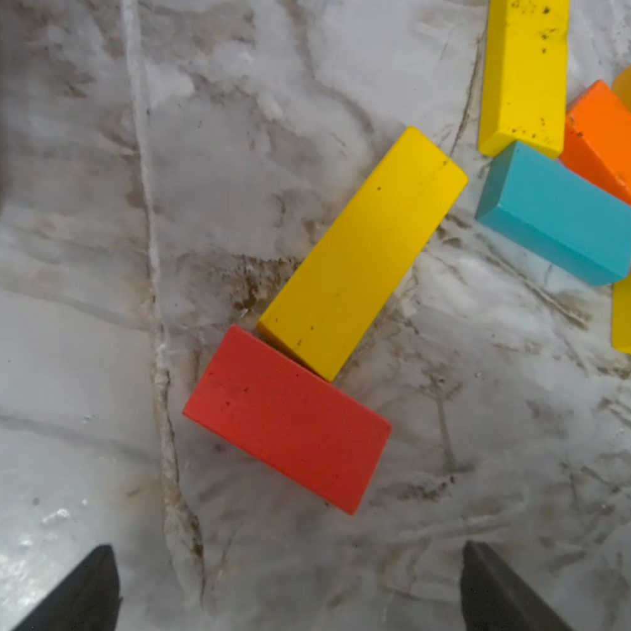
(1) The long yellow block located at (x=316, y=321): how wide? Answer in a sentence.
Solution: It's about 1.2 inches across.
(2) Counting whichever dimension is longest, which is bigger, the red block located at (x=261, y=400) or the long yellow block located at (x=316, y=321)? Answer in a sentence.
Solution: The long yellow block is larger.
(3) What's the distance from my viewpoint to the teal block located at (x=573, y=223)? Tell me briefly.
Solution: 6.5 inches or so.
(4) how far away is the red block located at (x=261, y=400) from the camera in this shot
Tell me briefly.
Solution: Maybe 5.1 inches.
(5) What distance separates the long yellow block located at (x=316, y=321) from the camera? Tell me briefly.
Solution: About 5.4 inches from the camera.
